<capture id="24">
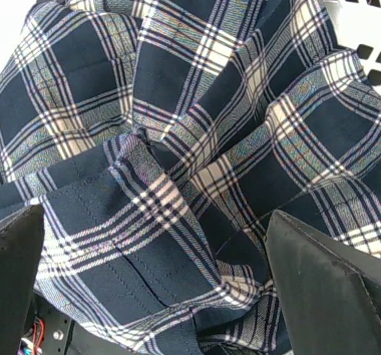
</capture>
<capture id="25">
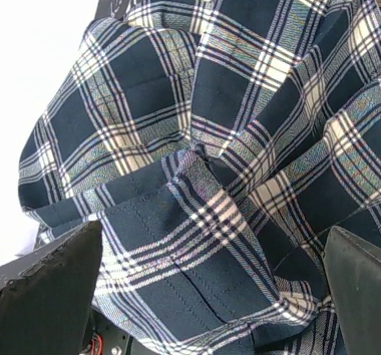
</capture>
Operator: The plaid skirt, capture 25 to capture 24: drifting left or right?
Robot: left
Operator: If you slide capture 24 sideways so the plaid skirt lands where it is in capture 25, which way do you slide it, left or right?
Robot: right
